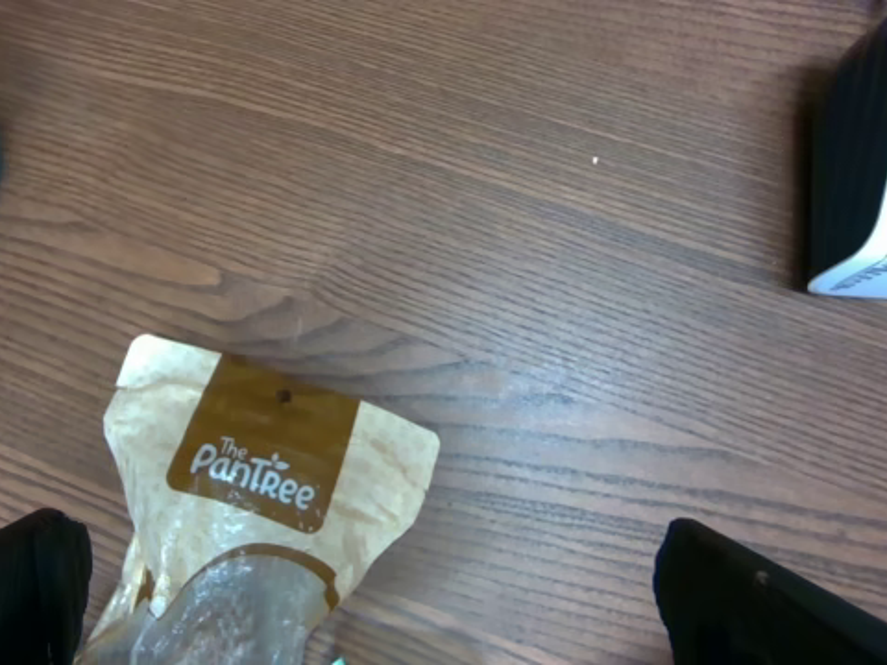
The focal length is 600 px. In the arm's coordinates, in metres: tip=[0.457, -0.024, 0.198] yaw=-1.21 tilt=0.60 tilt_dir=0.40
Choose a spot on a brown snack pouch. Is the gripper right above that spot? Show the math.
Brown snack pouch: at (276, 471)
Going straight down, the gripper lands at: (373, 466)
Offset right in the picture ≈ -0.041 m
Offset up in the picture ≈ -0.001 m
Picture right, in the arm's axes = (cos(yaw), sin(yaw)) = (cos(-1.21), sin(-1.21)) = (0.353, -0.936)
Picture up, in the arm's axes = (-sin(yaw), cos(yaw)) = (0.936, 0.353)
Move = offset right × picture right + offset up × picture up = -0.041 × (0.353, -0.936) + (-0.001) × (0.936, 0.353) = (-0.015, 0.038) m
Goal = tip + move = (0.457, -0.024) + (-0.015, 0.038) = (0.442, 0.014) m
Distance to move = √((-0.015)² + 0.038²) = 0.041 m
Lined up (within 0.02 m)? 0.041 ≥ 0.02, so no
